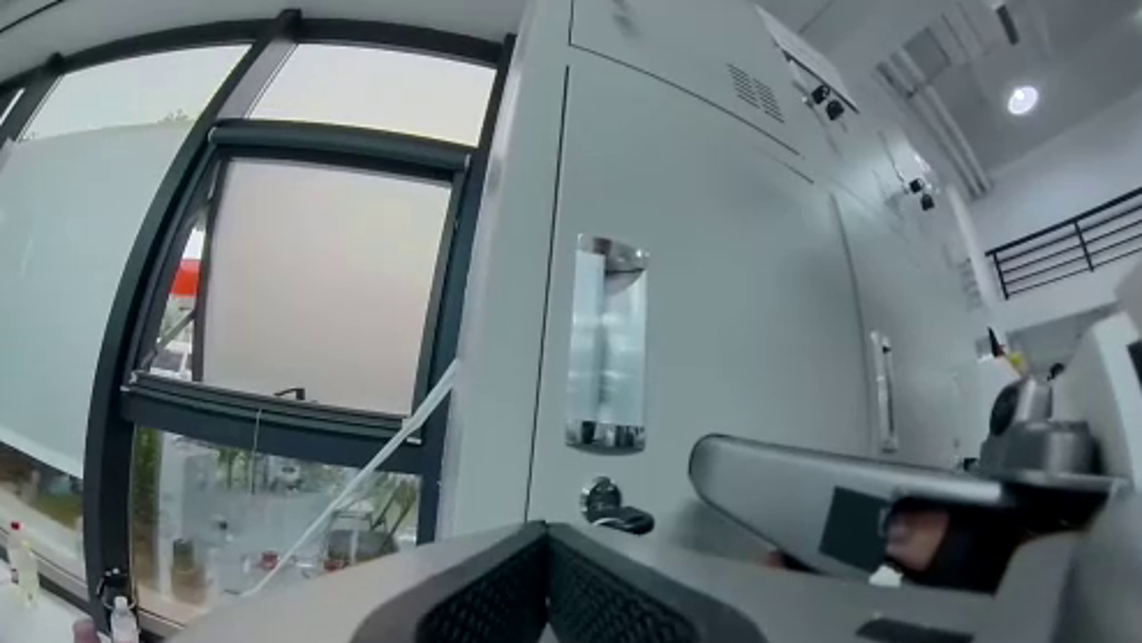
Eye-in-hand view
<question>Let me check the distance from the recessed metal handle at (606,343) to the small lock knob at (606,505). (in millimetres) Reply in plain English.</question>
<answer>My estimate is 77 mm.</answer>
<question>The recessed metal handle — how long is it? (in millimetres) Reply in plain English.</question>
<answer>I'd guess 111 mm.</answer>
<question>How far back from the lens is the small lock knob? (in millimetres) Reply in plain English.</question>
<answer>It's 150 mm away.</answer>
